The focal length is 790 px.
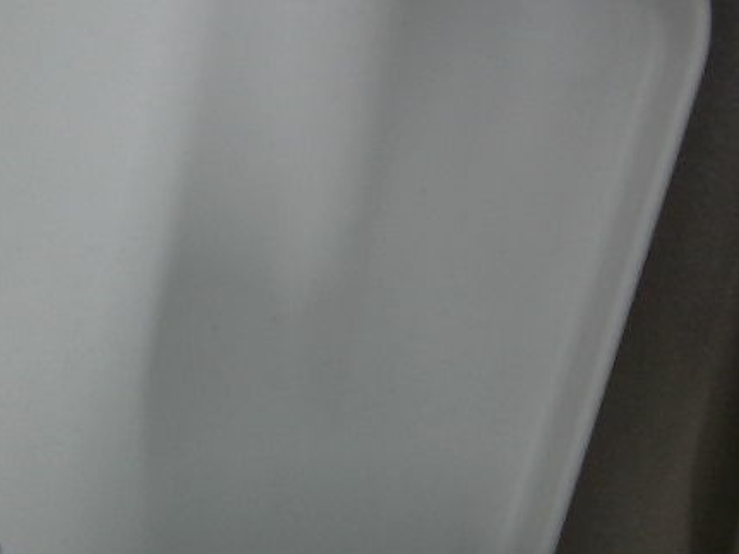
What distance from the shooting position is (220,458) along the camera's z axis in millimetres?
170

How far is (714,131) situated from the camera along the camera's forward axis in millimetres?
156

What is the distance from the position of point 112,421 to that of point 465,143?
3.71 inches

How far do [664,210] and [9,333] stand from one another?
13.9cm

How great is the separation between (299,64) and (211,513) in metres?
0.096

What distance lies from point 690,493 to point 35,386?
13.8cm

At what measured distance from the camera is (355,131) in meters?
0.163

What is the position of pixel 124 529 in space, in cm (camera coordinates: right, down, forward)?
(-5.1, 5.3, 17.3)

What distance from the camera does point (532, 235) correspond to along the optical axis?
0.161m

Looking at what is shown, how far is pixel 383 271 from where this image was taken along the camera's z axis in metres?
0.164

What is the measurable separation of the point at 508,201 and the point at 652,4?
0.162 ft

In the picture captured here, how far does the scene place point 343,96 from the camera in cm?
16.3

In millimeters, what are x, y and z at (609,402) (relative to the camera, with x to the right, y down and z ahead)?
(49, 26, 162)

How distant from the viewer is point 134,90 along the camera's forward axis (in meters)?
0.168

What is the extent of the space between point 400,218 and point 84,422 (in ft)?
0.260

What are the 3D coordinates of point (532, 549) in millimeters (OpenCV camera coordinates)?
(34, 56, 165)

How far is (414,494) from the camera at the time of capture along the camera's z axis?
167 millimetres

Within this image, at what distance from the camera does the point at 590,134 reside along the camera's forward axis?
158mm
